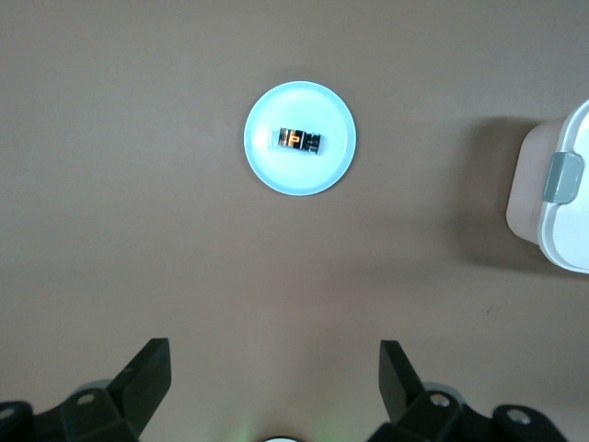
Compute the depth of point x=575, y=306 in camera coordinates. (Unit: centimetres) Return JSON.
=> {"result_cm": 63.9}
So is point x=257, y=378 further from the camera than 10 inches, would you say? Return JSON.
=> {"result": true}
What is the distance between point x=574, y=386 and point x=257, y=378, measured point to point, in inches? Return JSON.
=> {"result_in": 23.5}
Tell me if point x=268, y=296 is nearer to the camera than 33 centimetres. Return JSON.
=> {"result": false}
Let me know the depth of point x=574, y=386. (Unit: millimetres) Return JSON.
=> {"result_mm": 664}
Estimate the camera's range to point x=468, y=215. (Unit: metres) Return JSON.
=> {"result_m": 0.620}
